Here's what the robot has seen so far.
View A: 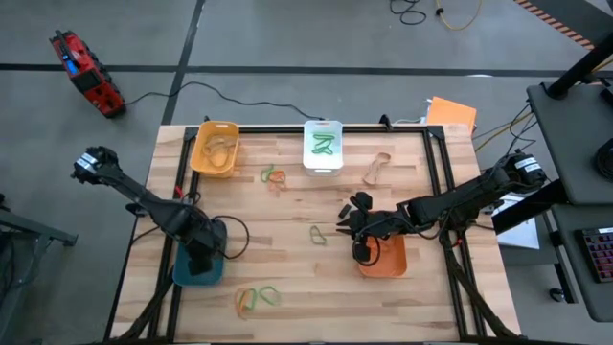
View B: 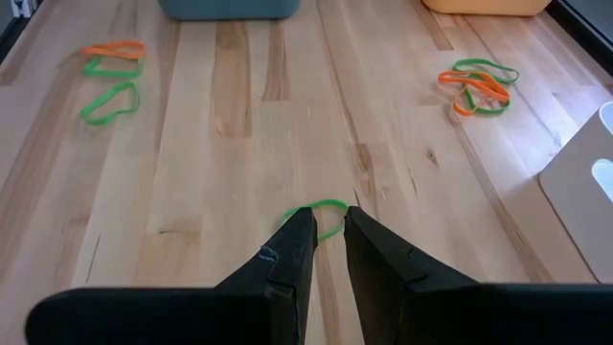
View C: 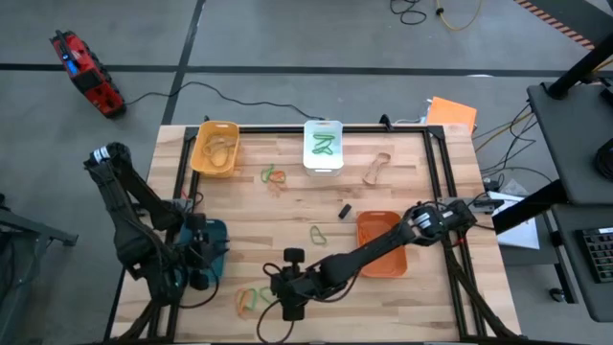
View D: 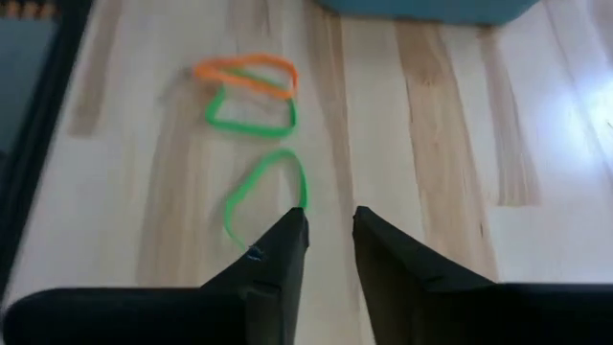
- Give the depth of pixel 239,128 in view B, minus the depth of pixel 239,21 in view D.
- 7.1 cm
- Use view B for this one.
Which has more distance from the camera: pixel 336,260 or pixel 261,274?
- Pixel 336,260
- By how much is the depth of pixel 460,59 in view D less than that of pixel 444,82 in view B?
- 11.9 cm
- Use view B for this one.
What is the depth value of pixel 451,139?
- 31.6 cm
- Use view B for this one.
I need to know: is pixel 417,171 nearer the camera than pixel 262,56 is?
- Yes
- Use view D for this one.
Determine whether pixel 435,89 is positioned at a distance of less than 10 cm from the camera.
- No
